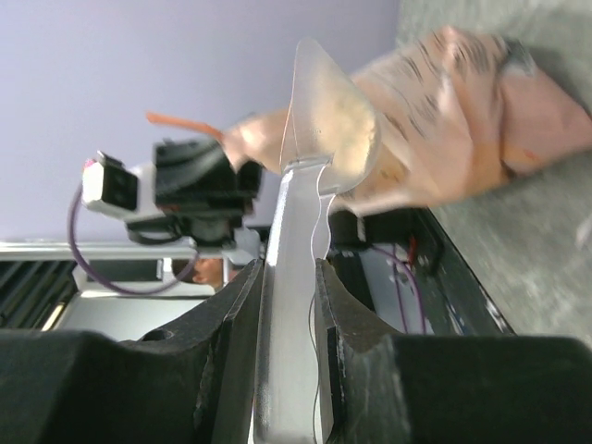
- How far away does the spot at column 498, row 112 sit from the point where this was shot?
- 261 mm
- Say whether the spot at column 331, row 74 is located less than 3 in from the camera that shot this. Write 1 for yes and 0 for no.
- 0
